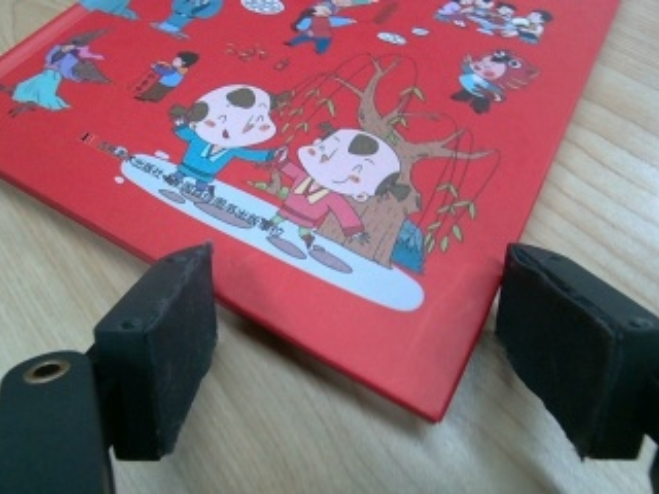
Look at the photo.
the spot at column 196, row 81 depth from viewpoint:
14 cm
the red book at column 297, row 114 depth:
13 cm
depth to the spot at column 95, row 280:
12 cm
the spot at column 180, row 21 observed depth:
16 cm
